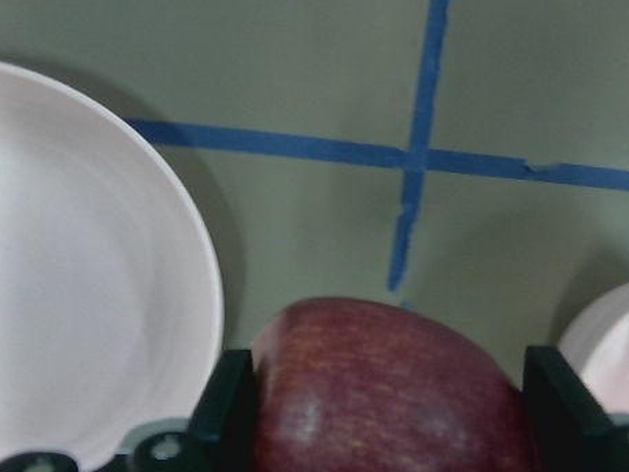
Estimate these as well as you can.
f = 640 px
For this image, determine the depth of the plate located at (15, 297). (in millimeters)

~271 millimeters

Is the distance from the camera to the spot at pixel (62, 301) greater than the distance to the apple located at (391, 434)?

Yes

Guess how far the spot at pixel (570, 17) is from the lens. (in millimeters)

~286 millimeters

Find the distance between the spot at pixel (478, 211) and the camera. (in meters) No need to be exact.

~0.30 meters

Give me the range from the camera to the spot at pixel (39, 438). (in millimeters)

~283 millimeters

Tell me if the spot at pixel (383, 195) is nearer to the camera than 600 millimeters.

Yes

